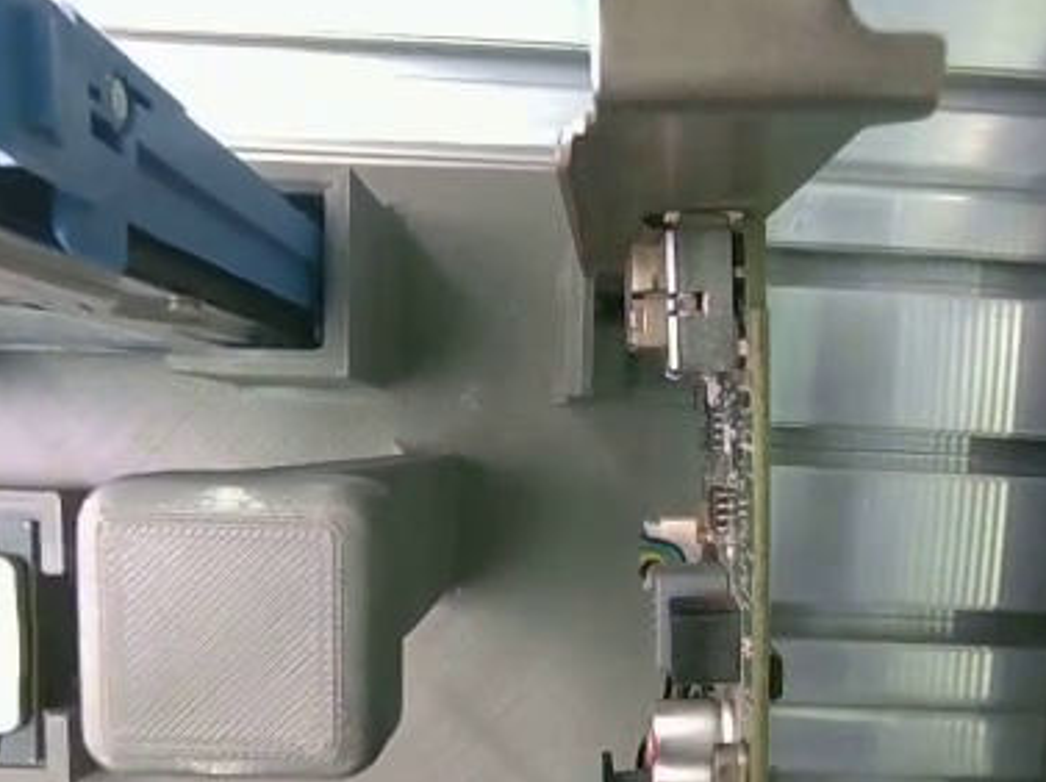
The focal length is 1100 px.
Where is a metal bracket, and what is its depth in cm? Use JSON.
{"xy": [722, 4], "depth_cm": 7.9}
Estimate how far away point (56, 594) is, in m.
0.236
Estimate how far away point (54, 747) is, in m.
0.233
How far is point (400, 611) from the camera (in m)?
0.115
